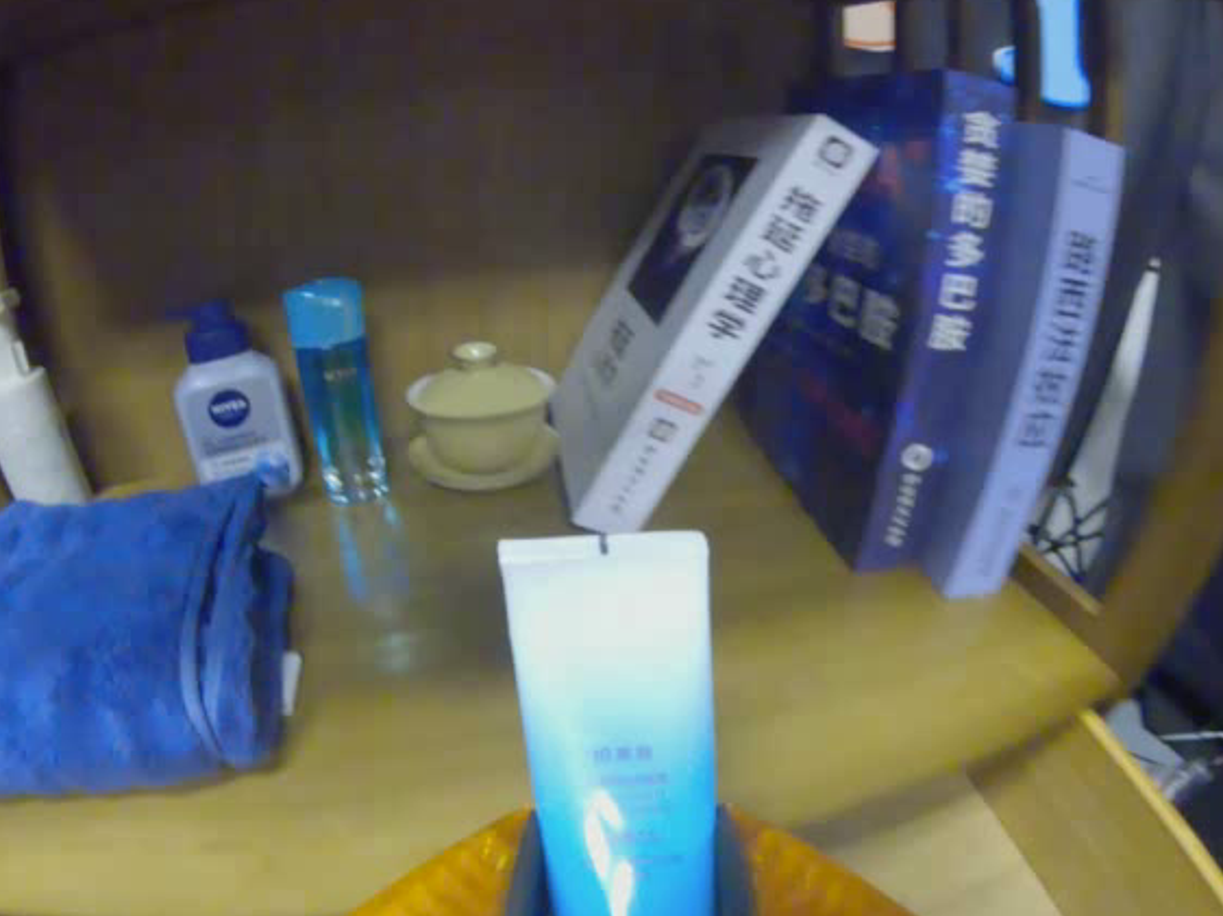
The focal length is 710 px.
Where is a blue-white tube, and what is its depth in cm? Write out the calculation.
Location: (610, 766)
Edge pixels: (531, 793), (718, 780)
Apparent span = √((718 − 531)² + (793 − 780)²) = 187 px
Real span ≈ 3.4 cm
Depth = focal length × real span ÷ apparent span = 710 × 3.4 ÷ 187 = 12.9 cm
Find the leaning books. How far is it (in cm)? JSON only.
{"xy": [899, 329], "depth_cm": 27.6}
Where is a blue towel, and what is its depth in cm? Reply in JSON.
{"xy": [99, 645], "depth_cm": 19.8}
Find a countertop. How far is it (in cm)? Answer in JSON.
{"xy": [447, 766], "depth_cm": 24.1}
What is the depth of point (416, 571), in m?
0.339
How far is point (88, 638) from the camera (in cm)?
19.9
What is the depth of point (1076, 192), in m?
0.203
